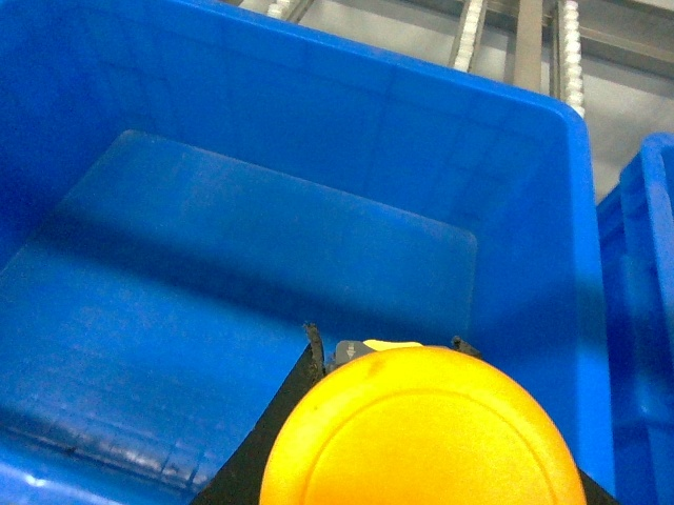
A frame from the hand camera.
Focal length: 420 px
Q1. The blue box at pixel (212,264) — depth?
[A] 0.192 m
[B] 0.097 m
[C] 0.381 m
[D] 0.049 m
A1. C

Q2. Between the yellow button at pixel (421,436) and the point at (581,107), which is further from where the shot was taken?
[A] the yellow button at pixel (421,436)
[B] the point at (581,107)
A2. B

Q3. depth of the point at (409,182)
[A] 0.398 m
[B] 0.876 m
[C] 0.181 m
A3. A

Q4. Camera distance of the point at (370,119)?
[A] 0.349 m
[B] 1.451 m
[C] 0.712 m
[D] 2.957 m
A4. A

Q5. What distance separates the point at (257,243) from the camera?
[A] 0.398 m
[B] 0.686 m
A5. A

